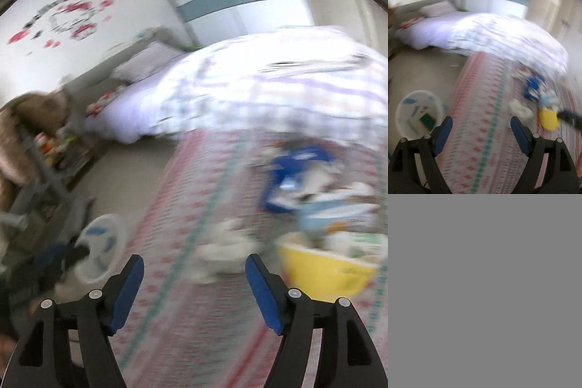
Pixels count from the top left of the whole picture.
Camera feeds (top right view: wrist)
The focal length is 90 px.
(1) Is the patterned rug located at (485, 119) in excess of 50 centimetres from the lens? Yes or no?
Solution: No.
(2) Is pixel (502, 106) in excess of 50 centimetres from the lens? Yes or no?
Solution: No.
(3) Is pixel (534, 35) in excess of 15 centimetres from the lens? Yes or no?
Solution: Yes.
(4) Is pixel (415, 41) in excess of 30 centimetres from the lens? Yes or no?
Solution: Yes.
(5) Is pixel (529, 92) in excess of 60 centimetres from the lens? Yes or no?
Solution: No.
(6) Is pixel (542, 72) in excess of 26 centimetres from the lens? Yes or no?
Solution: Yes.
